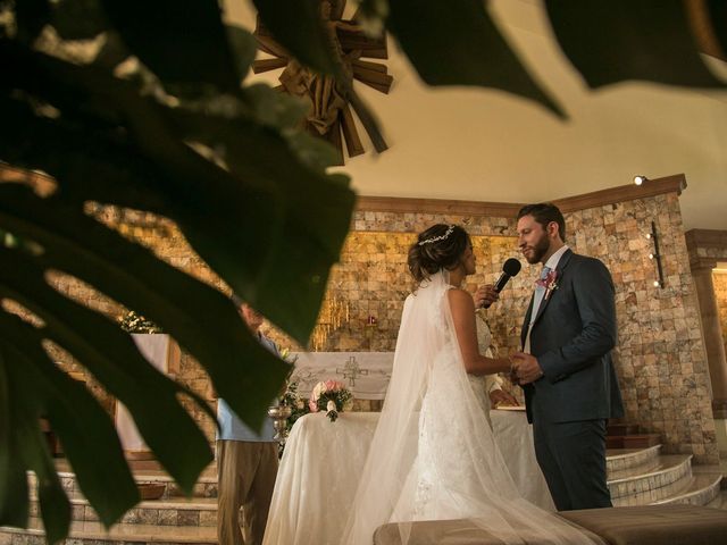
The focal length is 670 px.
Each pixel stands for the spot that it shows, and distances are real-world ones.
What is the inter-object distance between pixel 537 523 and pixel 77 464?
2.19 meters

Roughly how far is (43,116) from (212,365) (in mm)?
110

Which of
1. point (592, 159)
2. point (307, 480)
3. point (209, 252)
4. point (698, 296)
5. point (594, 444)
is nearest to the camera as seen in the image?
point (209, 252)

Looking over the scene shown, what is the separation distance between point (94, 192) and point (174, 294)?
0.05m

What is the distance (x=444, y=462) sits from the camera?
9.57 ft

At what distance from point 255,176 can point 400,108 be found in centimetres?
992

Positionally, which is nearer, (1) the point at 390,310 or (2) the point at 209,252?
(2) the point at 209,252

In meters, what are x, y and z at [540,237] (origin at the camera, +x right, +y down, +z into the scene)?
(0.83, -0.16, 3.15)

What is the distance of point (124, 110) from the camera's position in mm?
218

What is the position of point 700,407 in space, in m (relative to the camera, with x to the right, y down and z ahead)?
(4.53, 1.81, 9.02)

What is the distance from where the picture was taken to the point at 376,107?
9406 millimetres

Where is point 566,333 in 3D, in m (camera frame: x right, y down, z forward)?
(0.91, 0.27, 3.00)

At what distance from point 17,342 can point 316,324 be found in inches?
7.3

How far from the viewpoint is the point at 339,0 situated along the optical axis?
456 centimetres

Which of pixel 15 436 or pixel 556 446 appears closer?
pixel 15 436

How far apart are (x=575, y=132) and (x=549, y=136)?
0.54 metres

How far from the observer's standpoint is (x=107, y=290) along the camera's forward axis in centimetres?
28

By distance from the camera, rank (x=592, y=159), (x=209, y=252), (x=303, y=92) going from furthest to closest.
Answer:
1. (x=592, y=159)
2. (x=303, y=92)
3. (x=209, y=252)

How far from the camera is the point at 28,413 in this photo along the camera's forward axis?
34 cm

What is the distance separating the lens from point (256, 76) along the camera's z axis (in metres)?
8.92

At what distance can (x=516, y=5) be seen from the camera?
26.9 feet

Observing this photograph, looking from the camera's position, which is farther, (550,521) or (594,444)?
(594,444)

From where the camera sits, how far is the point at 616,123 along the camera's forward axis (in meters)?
9.03
